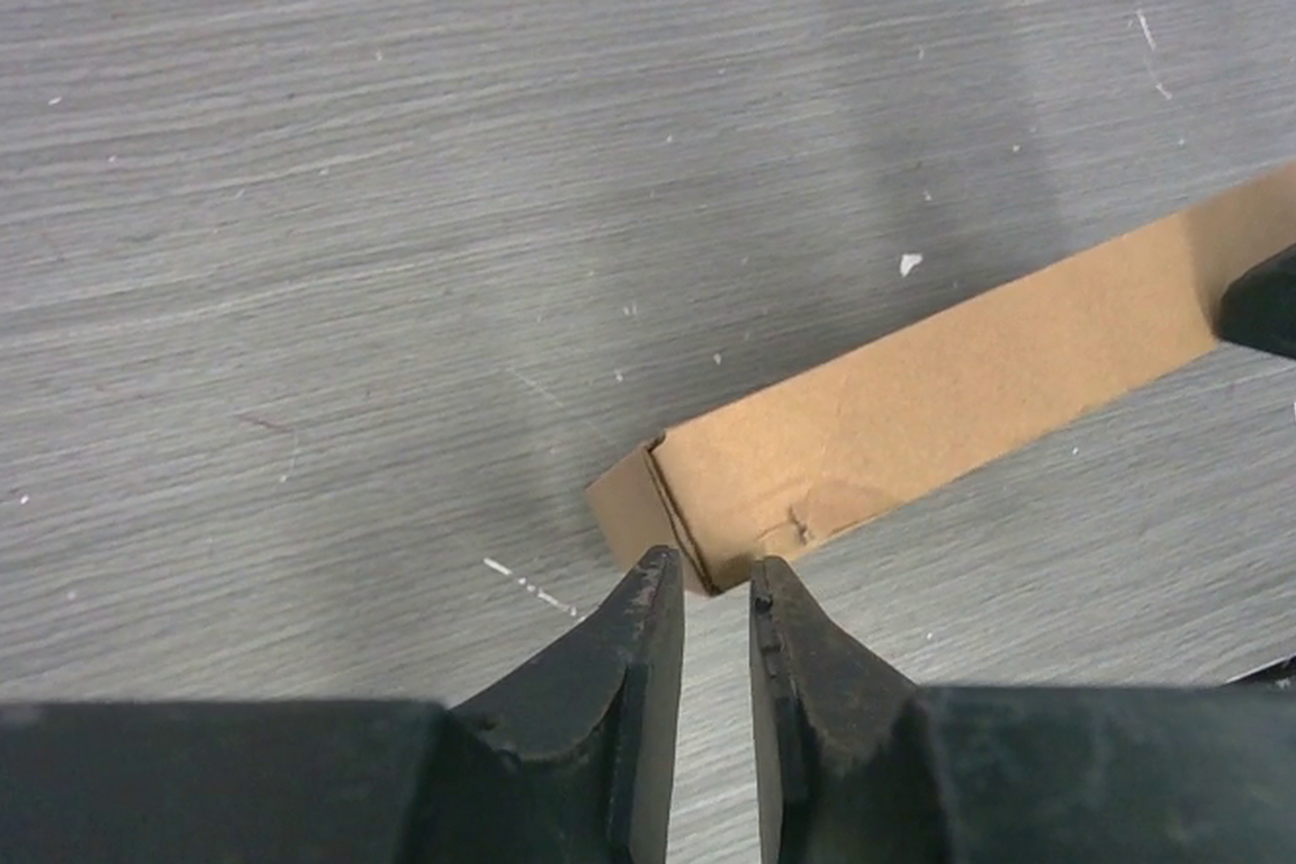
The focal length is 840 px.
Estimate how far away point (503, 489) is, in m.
0.270
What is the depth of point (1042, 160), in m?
0.328
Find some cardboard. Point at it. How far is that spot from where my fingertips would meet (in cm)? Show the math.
Where the fingertips would meet: at (711, 573), depth ≈ 14.9 cm
Cardboard: at (763, 477), depth ≈ 15.4 cm
Forward = object depth - fingertip depth = 15.4 - 14.9 = 0.5 cm
Right of the fingertips ≈ 1.0 cm
Down from the fingertips ≈ -1.7 cm
Distance = √(forward² + right² + down²) = √(0.5² + 1.0² + (-1.7)²) = 2.0 cm
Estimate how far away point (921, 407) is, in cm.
16.1
